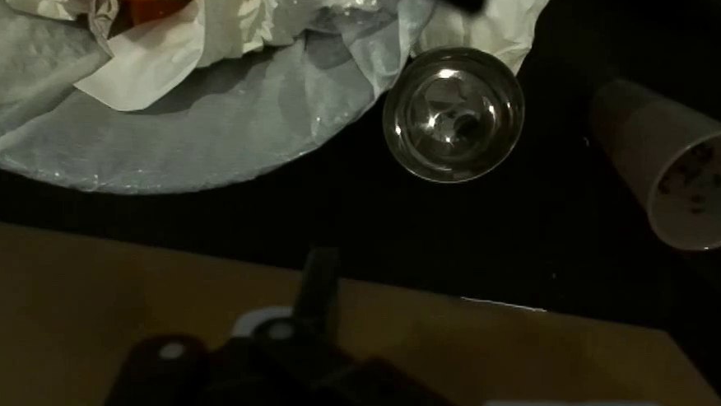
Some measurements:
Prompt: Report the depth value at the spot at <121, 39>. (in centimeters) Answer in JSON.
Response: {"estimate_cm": 34.9}

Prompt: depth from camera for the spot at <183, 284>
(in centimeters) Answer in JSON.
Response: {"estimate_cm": 63.0}

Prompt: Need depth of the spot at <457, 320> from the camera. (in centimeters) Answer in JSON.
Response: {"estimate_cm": 66.4}

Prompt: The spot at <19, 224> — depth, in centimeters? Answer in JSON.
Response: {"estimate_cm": 62.6}

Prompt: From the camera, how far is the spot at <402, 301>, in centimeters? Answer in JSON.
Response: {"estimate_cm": 66.5}

